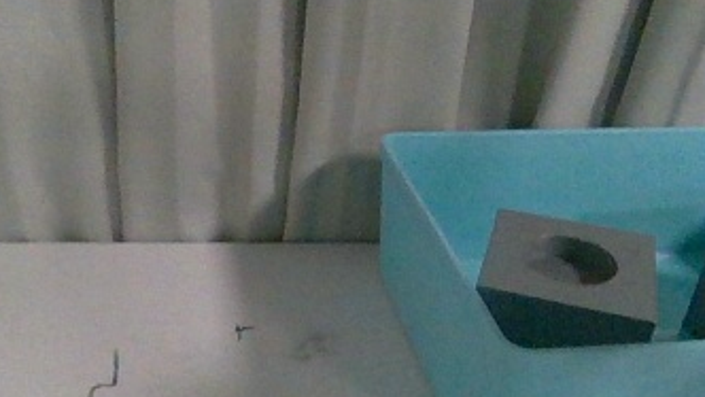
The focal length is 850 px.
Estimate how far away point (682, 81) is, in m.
0.574
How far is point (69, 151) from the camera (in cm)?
58.9
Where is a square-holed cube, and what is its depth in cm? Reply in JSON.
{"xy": [563, 281], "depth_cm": 47.0}
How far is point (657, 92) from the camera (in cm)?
57.9
